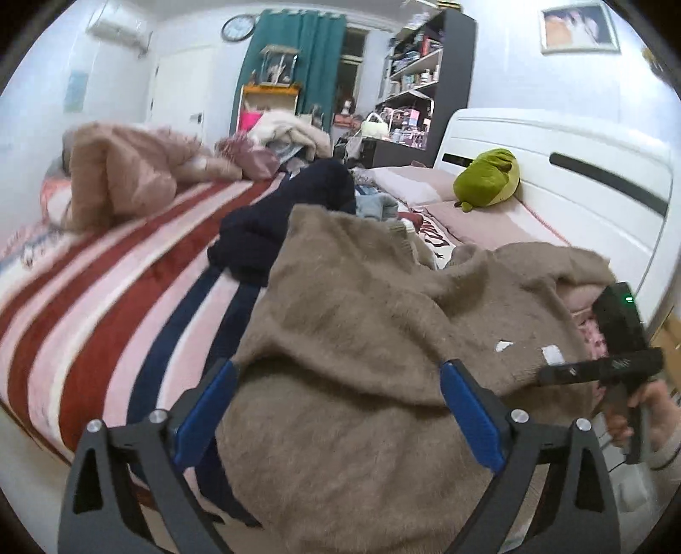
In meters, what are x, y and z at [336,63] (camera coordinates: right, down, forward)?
(-0.021, -2.518, 2.138)

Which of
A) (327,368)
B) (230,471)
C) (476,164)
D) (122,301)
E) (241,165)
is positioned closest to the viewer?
(230,471)

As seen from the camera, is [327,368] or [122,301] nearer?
[327,368]

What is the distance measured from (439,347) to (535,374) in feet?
0.36

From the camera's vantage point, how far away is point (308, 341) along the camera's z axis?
220 mm

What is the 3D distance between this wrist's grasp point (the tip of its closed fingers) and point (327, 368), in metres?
0.08

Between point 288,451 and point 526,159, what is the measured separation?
3.967 feet

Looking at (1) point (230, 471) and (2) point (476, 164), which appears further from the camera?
(2) point (476, 164)

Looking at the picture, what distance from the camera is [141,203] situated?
0.49 metres

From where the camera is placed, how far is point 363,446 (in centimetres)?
17.6

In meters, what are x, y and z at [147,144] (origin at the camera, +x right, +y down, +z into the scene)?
(-0.546, -0.411, 0.517)

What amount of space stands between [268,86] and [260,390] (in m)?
3.00

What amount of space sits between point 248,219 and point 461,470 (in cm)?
43.6

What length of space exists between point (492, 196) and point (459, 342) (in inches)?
27.79

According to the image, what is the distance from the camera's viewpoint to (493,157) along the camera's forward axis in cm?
74.4

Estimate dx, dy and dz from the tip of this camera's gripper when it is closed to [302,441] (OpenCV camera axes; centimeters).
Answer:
(-2.6, 8.2, 4.3)

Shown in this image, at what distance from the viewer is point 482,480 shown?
0.499ft

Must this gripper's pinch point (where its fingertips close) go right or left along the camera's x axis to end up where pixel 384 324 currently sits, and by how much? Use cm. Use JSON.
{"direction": "right", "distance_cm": 4.5}

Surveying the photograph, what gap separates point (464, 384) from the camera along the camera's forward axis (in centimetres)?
9.0

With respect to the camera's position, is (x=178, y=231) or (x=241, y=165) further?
(x=241, y=165)

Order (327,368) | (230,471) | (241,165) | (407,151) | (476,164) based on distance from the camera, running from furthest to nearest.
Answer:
(407,151) > (241,165) > (476,164) > (327,368) > (230,471)

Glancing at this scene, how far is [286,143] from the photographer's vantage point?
5.464ft

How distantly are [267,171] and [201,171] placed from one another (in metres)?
0.29

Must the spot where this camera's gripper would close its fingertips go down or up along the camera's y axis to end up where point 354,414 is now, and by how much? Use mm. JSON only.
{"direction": "down", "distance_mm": 70}

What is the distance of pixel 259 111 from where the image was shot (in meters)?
2.29

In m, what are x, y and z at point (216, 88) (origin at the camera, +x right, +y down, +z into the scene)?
(-1.414, -2.333, 2.142)

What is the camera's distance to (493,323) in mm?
354
